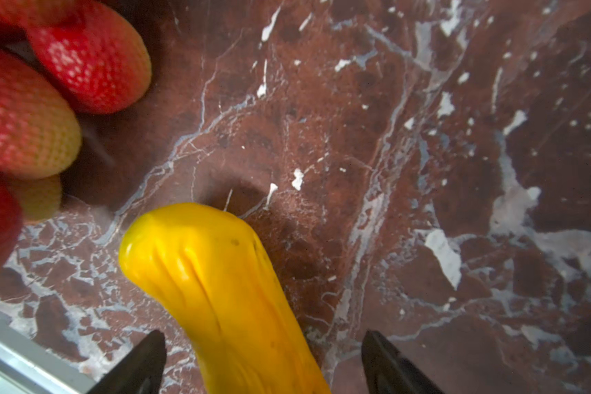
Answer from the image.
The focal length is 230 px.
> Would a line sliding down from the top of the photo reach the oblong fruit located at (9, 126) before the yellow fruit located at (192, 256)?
yes
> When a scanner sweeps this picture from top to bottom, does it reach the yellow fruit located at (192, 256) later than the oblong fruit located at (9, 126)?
yes
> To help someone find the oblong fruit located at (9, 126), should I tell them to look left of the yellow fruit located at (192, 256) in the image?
yes
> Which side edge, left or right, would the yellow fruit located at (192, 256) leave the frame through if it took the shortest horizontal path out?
left
